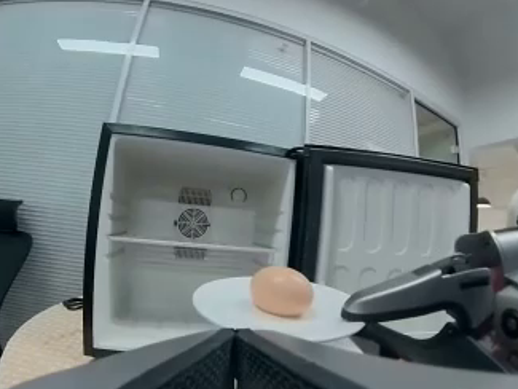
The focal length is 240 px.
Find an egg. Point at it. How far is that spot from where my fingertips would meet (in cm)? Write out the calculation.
Where the fingertips would meet: at (242, 325), depth ≈ 11.0 cm
Egg: at (281, 290), depth ≈ 17.9 cm
Ahead = object depth − fingertip depth = 17.9 − 11.0 = 6.9 cm
Right of the fingertips ≈ 3.5 cm
Down from the fingertips ≈ 0.6 cm
Distance = √(ahead² + right² + down²) = √(6.9² + 3.5² + 0.6²) = 7.8 cm
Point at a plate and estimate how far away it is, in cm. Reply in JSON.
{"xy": [225, 305], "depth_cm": 18.2}
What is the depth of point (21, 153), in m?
1.014
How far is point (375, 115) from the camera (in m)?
1.604
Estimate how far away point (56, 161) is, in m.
1.063
